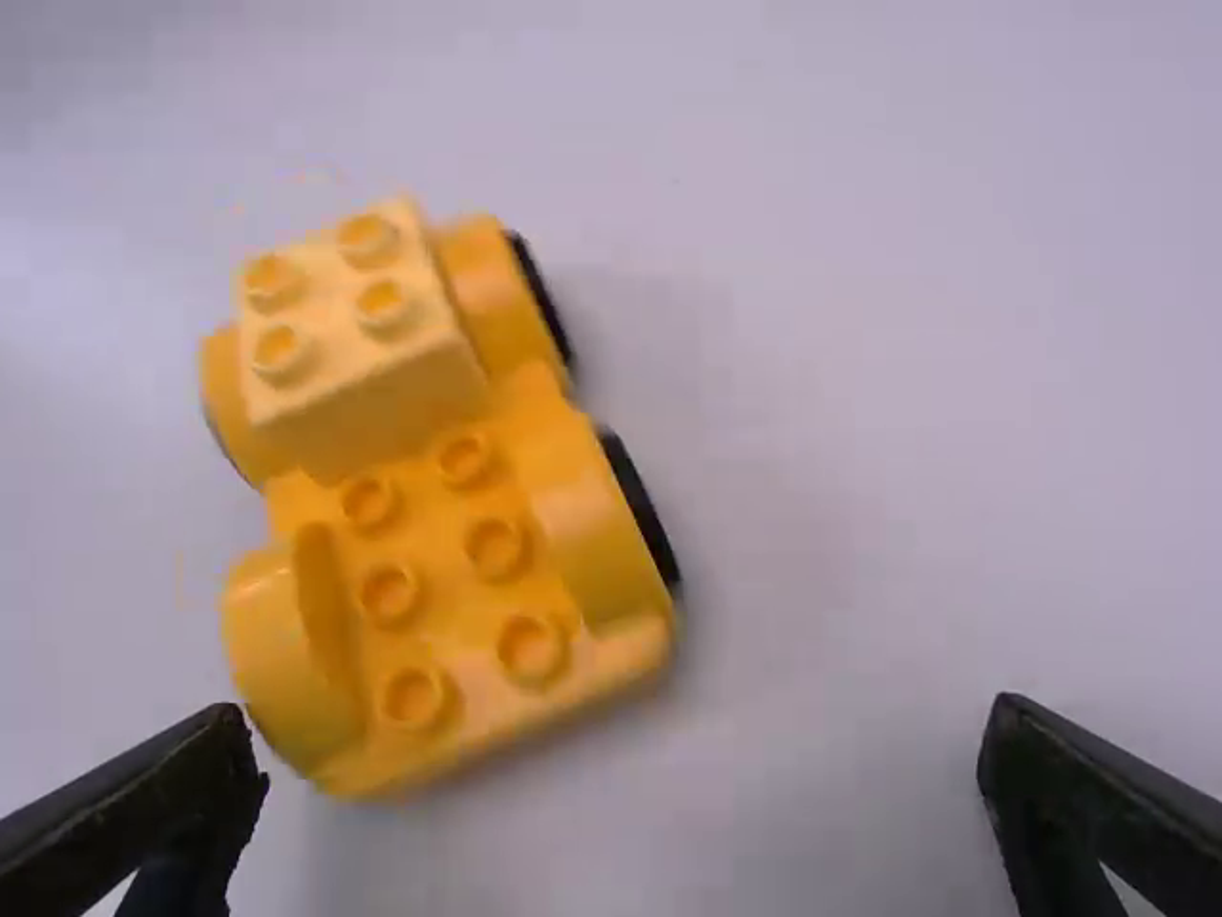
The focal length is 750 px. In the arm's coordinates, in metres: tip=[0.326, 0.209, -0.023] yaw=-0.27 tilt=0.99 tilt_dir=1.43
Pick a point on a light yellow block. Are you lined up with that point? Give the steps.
Light yellow block: at (363, 335)
Where the gripper would land if lowered vertically: (641, 763)
Offset right in the picture ≈ -0.033 m
Offset up in the picture ≈ 0.053 m
Picture right, in the arm's axes = (cos(yaw), sin(yaw)) = (cos(-0.27), sin(-0.27)) = (0.964, -0.267)
Picture up, in the arm's axes = (-sin(yaw), cos(yaw)) = (0.267, 0.964)
Move = offset right × picture right + offset up × picture up = -0.033 × (0.964, -0.267) + 0.053 × (0.267, 0.964) = (-0.018, 0.060) m
Target = tip + move = (0.326, 0.209) + (-0.018, 0.060) = (0.308, 0.269) m
Length of the move = √((-0.018)² + 0.060²) = 0.063 m
Lined up (within 0.02 m)? 0.063 ≥ 0.02, so no
